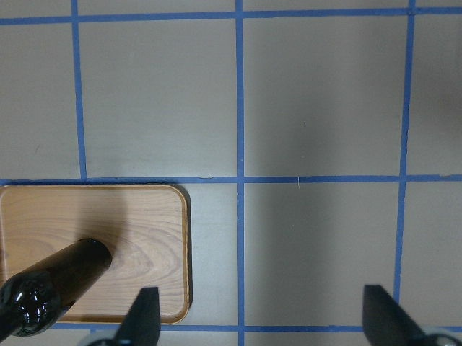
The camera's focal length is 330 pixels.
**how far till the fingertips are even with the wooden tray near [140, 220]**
The wooden tray near [140, 220] is 14.1 inches ahead.

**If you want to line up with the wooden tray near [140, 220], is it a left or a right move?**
Going by the photo, left.

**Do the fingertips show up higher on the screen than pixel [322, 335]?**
Yes.

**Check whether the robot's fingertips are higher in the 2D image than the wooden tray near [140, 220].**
No.

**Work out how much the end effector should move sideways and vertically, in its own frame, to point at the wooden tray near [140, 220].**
Move the gripper 6.2 inches left and 2.1 inches down.

